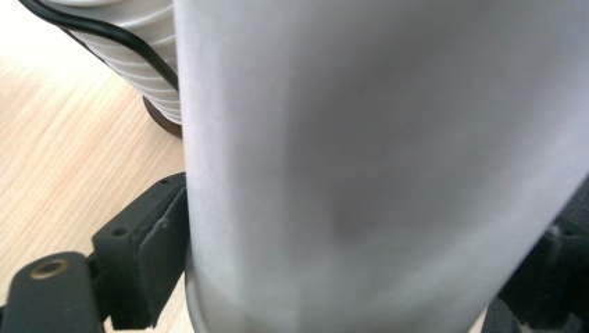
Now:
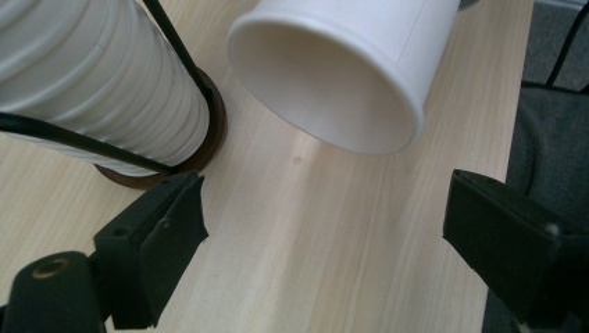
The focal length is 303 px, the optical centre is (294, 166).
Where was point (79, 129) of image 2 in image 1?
[165, 58]
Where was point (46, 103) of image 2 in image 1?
[150, 26]
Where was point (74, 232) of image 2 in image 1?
[121, 170]
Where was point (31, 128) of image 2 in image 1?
[137, 44]
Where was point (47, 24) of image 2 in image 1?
out of view
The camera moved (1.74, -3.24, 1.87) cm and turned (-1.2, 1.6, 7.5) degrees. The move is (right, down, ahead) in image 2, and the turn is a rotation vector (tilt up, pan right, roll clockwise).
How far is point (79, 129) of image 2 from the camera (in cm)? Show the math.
In image 1: (165, 58)
Lens distortion: small
With the camera's turn undone = (165, 58) rotated by (1.2, -1.6, -7.5) degrees = (140, 68)
Parallax in x = 140 - 79 = 61 px
Pixels from centre = 140 - 294 = -154 px
Depth = (focal length × move right - pixels from centre × move ahead) / parallax = (303 × 1.74 - (-154) × 1.87) / 61 = (527.22 - (-287.98)) / 61 = 815.2 / 61 = 13.4 cm
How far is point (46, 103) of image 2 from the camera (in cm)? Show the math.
In image 1: (150, 26)
Lens distortion: small
With the camera's turn undone = (150, 26) rotated by (1.2, -1.6, -7.5) degrees = (120, 37)
Parallax in x = 120 - 46 = 74 px
Pixels from centre = 120 - 294 = -174 px
Depth = (focal length × move right - pixels from centre × move ahead) / parallax = (303 × 1.74 - (-174) × 1.87) / 74 = (527.22 - (-325.38)) / 74 = 852.6 / 74 = 11.5 cm
